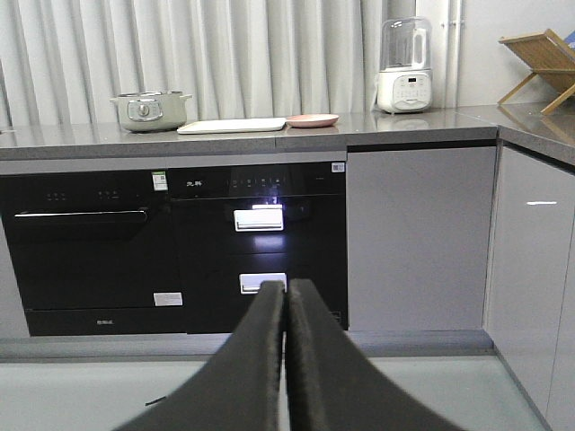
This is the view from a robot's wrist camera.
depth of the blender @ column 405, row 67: 176.8 centimetres
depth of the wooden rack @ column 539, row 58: 171.9 centimetres
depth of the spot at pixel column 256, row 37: 191.0 centimetres
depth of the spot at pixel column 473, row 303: 156.7 centimetres
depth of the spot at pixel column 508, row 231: 135.2 centimetres
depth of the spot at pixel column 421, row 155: 140.8 centimetres
